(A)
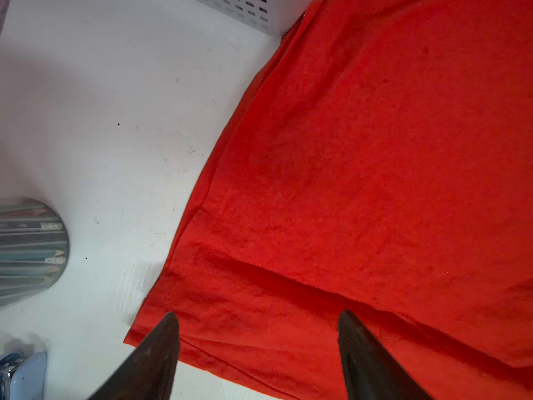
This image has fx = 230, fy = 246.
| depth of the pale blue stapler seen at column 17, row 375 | 17.9cm. |
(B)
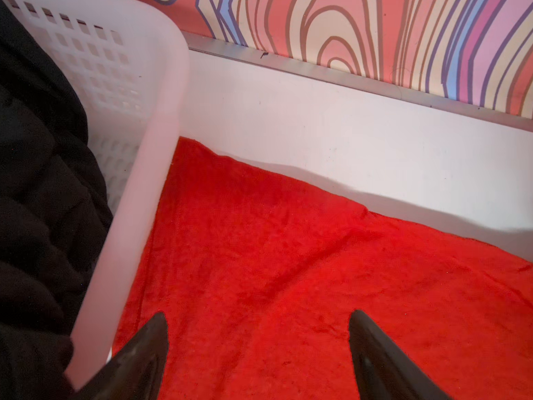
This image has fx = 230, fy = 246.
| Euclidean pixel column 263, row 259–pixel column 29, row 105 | 20.9cm. |
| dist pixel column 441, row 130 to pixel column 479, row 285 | 16.7cm. |
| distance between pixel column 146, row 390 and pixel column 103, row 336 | 3.0cm. |
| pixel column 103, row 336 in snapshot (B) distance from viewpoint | 9.1cm. |
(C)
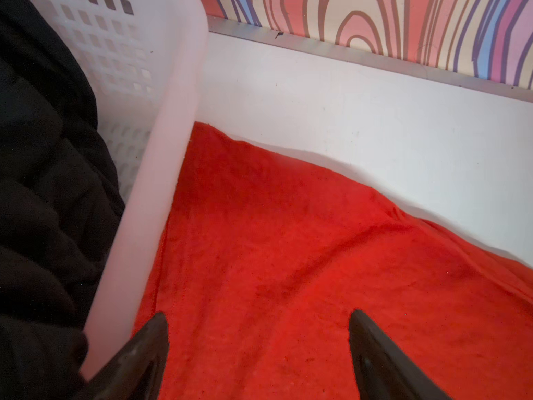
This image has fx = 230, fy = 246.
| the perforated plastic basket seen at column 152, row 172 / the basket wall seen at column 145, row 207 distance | 1.4cm. |
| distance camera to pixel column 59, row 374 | 5.8cm. |
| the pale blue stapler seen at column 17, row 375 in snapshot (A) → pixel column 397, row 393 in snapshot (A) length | 27.9cm. |
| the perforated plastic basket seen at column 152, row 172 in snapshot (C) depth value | 9.7cm. |
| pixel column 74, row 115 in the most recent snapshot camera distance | 16.6cm. |
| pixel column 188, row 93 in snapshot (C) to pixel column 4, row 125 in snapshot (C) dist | 10.6cm. |
